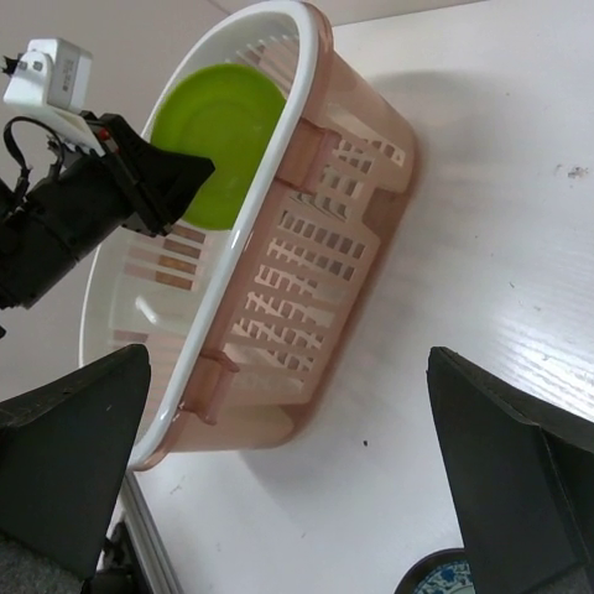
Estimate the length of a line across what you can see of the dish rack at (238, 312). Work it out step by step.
Actual size ≈ 34.3 cm
Edge pixels: (140, 468), (332, 39)
Size in pixels = sqrt((332 - 140)^2 + (468 - 39)^2) = 470 px
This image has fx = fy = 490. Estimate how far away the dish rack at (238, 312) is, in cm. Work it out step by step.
Distance = focal length * actual size / size in pixels = 490 * 34.3 / 470 = 35.8 cm
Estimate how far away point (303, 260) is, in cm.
38.3
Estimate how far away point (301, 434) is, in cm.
47.4
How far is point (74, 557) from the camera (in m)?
0.102
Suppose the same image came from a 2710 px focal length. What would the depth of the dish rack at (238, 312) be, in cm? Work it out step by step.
Distance = focal length * actual size / size in pixels = 2710 * 34.3 / 470 = 197.8 cm
